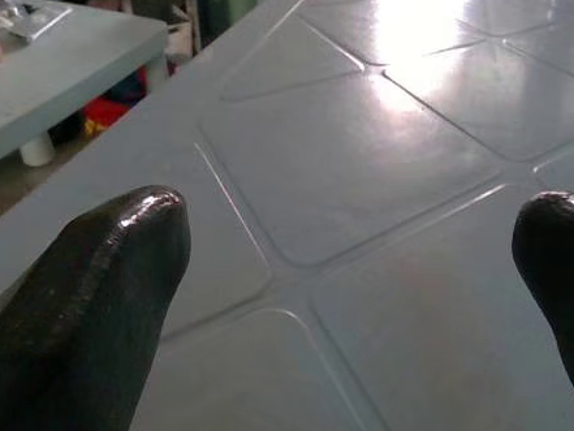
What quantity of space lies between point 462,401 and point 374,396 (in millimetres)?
20

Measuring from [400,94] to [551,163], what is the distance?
8.3cm

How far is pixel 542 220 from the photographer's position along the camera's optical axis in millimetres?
91

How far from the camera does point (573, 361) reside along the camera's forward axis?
8.4cm

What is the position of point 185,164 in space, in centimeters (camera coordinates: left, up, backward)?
(3.8, 1.9, -20.2)

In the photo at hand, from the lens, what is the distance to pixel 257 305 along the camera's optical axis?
0.146 m

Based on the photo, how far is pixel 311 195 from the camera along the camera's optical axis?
18.8 centimetres

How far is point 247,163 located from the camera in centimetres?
20.4

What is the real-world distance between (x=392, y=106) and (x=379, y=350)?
0.146 metres

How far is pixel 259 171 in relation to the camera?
7.87 inches

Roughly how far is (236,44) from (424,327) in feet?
0.735

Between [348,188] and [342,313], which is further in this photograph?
[348,188]

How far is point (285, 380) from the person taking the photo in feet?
0.420

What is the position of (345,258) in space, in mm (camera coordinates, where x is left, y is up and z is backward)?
(-18, -13, -162)

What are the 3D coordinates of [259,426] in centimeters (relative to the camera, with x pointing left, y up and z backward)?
(0.6, -4.6, -11.9)

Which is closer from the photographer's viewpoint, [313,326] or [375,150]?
[313,326]

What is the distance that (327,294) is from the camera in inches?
5.89

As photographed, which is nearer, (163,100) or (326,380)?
(326,380)

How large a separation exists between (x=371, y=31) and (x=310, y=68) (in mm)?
81

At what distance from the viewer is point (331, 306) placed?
14.6 cm

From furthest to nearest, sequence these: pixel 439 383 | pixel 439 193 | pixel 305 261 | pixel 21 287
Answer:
pixel 439 193 > pixel 305 261 > pixel 439 383 > pixel 21 287

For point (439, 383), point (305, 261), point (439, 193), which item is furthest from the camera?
point (439, 193)

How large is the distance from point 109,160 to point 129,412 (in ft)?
0.468
